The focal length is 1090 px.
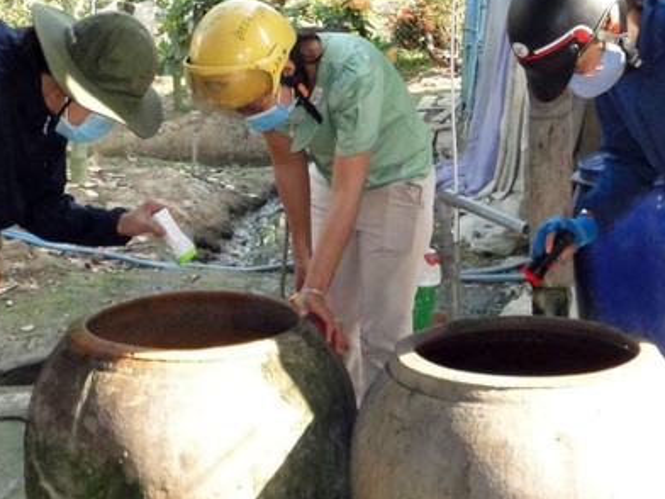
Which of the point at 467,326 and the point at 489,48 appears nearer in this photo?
the point at 467,326

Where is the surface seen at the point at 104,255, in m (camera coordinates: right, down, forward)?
(-1.56, 0.04, 7.51)

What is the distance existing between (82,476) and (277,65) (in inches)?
51.0

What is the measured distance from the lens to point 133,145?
11351mm

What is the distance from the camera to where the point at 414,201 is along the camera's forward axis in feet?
12.3

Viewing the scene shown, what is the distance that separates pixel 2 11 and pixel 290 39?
7572 millimetres

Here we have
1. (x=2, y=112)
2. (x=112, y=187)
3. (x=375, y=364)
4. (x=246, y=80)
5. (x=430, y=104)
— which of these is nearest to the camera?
(x=2, y=112)

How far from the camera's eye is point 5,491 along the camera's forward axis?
3998mm

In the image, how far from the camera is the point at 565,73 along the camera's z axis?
2.66 metres

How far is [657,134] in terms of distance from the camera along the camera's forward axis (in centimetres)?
279

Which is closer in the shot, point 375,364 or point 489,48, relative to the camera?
point 375,364

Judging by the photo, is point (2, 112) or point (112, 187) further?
point (112, 187)

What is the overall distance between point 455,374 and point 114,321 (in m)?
1.16

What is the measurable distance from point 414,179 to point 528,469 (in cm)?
155

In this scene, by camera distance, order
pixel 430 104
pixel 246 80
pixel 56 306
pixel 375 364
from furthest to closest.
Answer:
pixel 430 104 > pixel 56 306 > pixel 375 364 > pixel 246 80

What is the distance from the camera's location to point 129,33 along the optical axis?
2.77m

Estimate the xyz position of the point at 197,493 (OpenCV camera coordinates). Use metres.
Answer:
(-0.33, 0.59, 2.68)

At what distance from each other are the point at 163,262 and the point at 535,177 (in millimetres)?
4073

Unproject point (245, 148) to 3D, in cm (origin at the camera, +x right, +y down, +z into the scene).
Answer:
(-92, -106, 1147)

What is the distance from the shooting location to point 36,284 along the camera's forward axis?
7055 mm

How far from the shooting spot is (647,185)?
3.20 m

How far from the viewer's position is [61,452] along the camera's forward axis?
9.11ft

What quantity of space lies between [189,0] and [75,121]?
6.78 meters
